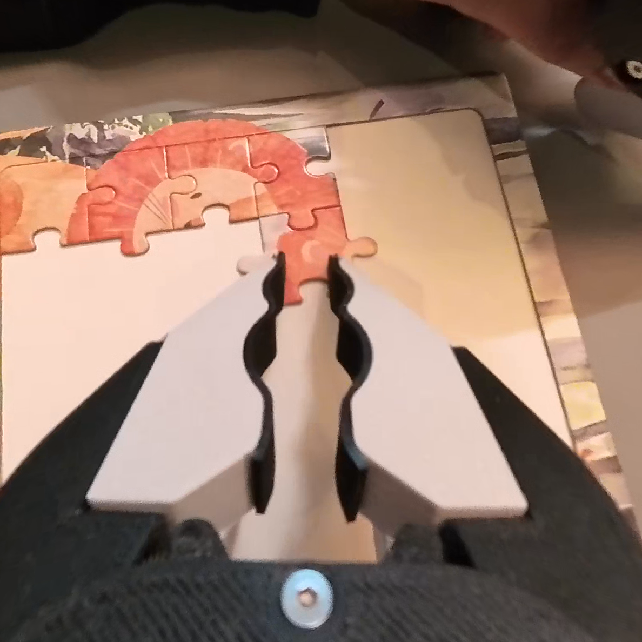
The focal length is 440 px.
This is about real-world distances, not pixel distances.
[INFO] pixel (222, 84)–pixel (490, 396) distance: 16cm
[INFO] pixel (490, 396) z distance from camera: 8cm
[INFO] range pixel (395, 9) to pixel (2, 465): 23cm
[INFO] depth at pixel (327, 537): 14cm
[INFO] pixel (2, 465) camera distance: 14cm
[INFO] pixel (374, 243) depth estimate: 16cm
